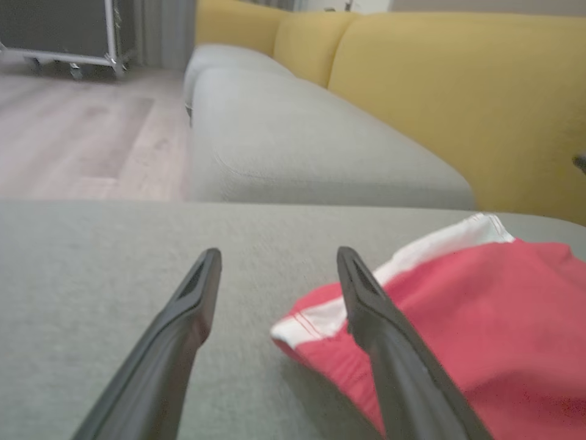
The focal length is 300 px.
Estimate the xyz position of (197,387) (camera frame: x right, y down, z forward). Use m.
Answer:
(-0.044, 0.077, 0.131)

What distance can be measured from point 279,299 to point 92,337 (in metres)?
0.103

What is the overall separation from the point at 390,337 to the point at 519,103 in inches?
28.99

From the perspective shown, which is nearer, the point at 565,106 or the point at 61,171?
the point at 565,106

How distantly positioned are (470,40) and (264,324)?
0.883 meters

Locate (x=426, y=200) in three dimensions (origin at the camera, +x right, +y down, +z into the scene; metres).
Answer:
(0.250, -0.036, 0.574)

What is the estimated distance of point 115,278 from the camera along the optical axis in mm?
177

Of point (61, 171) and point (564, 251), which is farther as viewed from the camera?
point (61, 171)

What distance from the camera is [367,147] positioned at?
609 mm

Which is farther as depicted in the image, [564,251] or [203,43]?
[203,43]

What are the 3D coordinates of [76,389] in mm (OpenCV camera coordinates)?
(-94, 74, 119)

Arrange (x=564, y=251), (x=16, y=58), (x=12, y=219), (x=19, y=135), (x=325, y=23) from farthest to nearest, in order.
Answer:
1. (x=16, y=58)
2. (x=325, y=23)
3. (x=19, y=135)
4. (x=564, y=251)
5. (x=12, y=219)

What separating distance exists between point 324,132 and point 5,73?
8.096 feet

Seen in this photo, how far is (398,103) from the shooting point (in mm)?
965

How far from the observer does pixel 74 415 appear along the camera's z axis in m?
0.111

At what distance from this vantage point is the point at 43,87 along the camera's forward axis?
1.746m

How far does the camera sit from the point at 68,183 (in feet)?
3.066

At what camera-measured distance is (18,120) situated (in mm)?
1271

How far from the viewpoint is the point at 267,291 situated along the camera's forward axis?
0.192 meters

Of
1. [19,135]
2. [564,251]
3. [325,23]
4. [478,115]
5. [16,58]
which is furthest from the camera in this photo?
[16,58]

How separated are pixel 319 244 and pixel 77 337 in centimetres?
17.8

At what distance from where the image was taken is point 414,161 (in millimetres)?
627

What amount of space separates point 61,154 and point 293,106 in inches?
37.14
